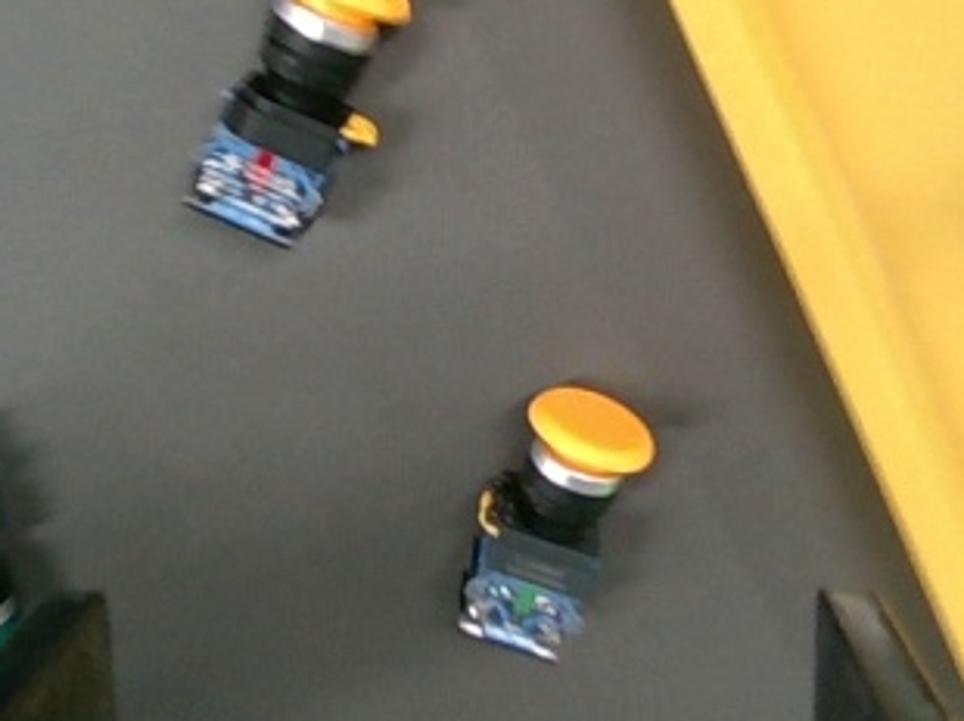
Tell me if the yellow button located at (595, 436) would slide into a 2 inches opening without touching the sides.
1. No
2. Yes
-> 2
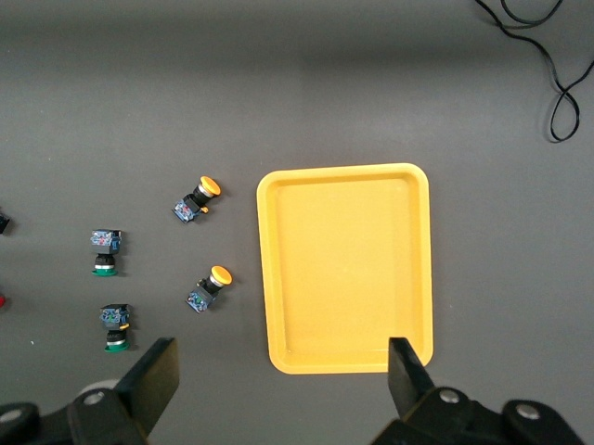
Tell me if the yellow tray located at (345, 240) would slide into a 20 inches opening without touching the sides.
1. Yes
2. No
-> 1
